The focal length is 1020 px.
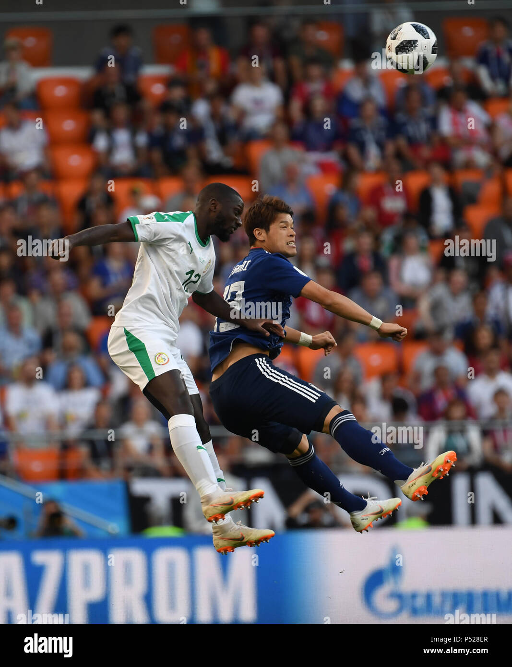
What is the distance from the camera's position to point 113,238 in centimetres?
610

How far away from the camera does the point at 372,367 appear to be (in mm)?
11305

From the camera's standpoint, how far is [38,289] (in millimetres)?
11594

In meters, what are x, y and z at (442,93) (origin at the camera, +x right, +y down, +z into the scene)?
(2.54, -3.27, 13.88)

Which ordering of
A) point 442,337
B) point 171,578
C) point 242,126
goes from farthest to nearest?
1. point 242,126
2. point 442,337
3. point 171,578

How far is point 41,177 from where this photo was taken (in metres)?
13.1

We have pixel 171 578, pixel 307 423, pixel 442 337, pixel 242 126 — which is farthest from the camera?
pixel 242 126

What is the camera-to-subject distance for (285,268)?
6.23 metres

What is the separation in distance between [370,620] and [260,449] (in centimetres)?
218

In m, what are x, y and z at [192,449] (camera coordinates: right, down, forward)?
(-0.38, 0.70, 6.15)

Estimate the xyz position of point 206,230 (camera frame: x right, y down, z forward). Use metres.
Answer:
(-0.31, -0.65, 6.48)

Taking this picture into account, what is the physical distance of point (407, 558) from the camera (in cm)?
816

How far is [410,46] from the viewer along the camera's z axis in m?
7.57

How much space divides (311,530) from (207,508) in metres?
2.83

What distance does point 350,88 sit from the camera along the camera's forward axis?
13.8 metres

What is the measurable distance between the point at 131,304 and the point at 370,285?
563cm

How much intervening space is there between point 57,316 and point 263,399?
5.57 metres

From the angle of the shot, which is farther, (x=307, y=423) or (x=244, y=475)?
(x=244, y=475)

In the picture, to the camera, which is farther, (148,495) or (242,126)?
(242,126)

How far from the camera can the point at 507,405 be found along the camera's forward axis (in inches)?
423

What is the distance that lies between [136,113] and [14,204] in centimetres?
231

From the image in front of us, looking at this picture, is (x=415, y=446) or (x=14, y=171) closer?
(x=415, y=446)

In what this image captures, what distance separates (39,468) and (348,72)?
7.81 m
